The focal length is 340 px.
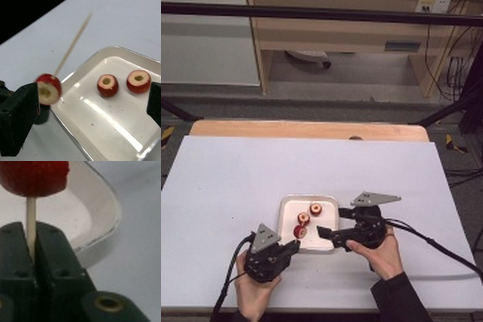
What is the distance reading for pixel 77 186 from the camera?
20.6cm

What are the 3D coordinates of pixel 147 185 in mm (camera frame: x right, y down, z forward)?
(43, -38, 249)

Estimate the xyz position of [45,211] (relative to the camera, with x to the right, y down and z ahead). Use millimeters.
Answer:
(-19, -16, 189)

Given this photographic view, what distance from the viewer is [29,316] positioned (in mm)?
76

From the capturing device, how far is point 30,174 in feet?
0.25

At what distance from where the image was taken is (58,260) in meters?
0.08

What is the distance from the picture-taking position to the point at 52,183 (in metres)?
0.08

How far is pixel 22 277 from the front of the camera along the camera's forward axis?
7.6 cm

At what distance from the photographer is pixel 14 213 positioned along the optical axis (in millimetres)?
179

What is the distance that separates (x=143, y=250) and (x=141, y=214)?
30mm

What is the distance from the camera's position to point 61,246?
0.09 m

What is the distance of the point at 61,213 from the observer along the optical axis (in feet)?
0.64

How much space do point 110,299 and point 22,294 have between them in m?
0.02

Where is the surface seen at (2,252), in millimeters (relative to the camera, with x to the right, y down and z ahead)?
(-20, 3, 84)
